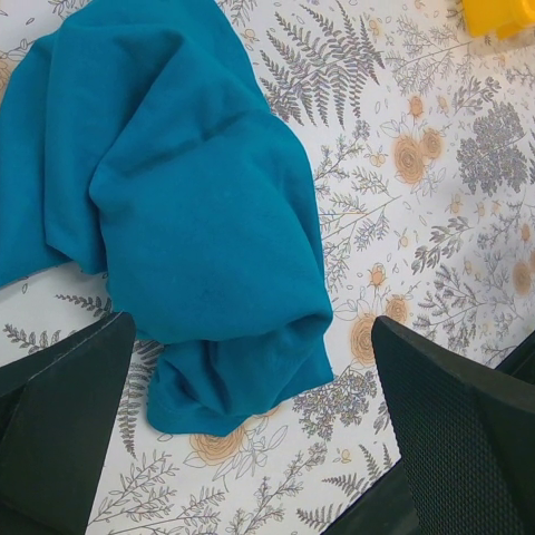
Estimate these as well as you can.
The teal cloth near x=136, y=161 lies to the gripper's left.
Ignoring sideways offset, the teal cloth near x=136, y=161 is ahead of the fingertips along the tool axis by 10.0 cm.
